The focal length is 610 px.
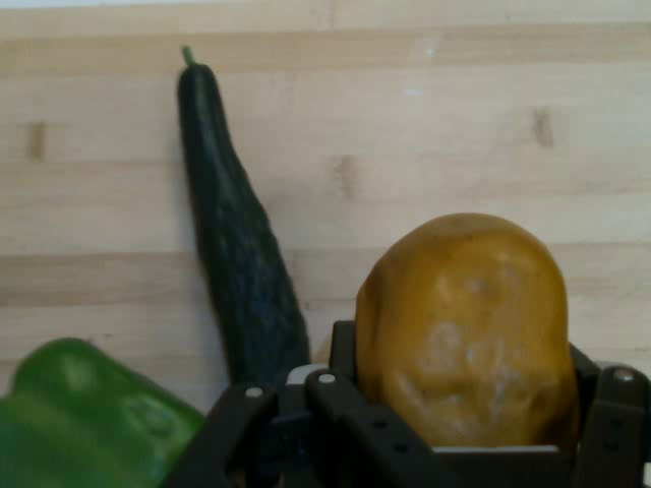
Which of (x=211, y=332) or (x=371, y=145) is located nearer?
(x=211, y=332)

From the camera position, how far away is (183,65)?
31.6 centimetres

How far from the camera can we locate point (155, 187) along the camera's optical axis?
29.6 centimetres

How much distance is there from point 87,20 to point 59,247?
12.5 centimetres

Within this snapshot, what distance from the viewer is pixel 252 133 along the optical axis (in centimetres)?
30.4

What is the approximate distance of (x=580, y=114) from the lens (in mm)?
302

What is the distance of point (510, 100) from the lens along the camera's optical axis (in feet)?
1.00

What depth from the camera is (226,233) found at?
0.26 metres

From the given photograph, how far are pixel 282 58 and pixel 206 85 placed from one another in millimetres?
54

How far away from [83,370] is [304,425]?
12.0 centimetres

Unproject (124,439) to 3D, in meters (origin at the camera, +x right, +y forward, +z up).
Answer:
(-0.066, 0.205, -0.065)

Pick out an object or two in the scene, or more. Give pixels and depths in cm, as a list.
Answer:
- potato (464,330): 13.7 cm

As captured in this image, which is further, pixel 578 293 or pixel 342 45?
pixel 342 45

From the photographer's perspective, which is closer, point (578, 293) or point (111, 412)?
point (111, 412)

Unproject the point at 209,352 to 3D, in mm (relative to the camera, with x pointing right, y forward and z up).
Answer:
(-51, 271, -48)

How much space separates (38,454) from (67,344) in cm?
4.1

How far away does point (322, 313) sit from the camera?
27.5 centimetres

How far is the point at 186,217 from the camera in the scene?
0.29 meters
